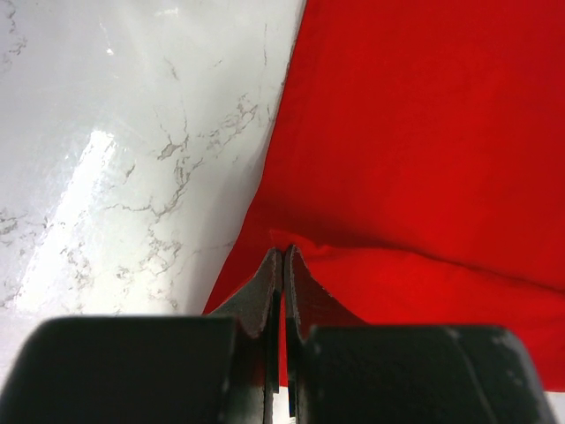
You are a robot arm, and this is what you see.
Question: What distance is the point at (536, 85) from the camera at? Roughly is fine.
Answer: Approximately 0.25 m.

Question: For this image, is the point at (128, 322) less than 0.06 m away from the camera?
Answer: Yes

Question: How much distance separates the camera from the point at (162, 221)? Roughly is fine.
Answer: I'd estimate 0.19 m.

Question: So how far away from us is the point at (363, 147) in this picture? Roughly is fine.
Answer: Close to 0.22 m.

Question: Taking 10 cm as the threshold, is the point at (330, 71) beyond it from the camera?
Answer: Yes

